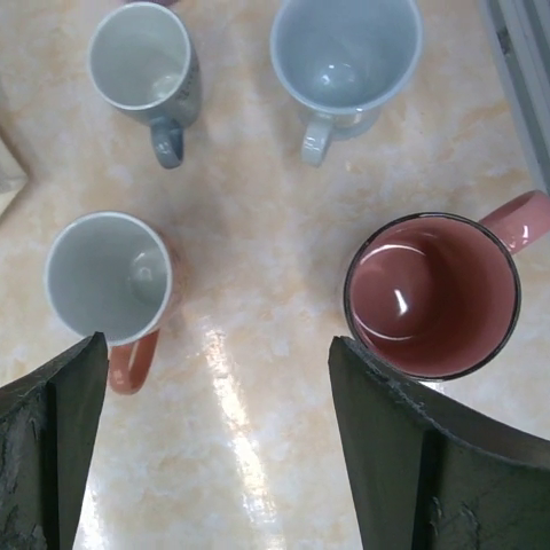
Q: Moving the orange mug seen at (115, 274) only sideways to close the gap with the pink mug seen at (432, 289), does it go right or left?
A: Right.
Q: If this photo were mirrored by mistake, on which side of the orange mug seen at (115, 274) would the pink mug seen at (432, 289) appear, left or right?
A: Left.
